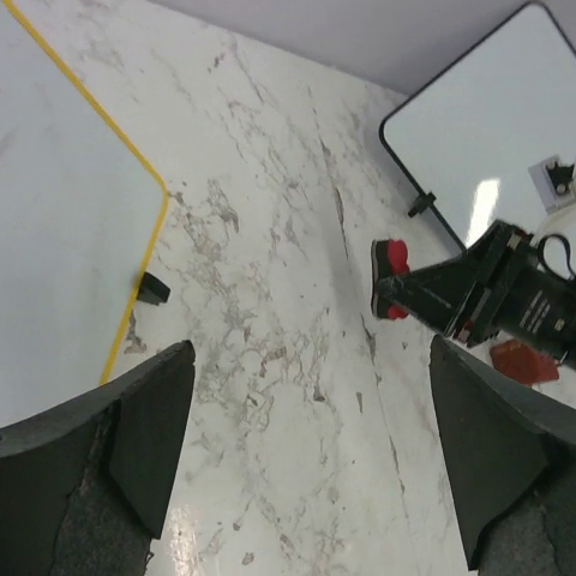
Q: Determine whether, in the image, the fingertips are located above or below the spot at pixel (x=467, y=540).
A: above
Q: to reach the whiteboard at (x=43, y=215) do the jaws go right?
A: no
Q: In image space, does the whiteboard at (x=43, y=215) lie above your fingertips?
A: yes
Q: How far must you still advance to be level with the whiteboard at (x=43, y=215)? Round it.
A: 13 centimeters
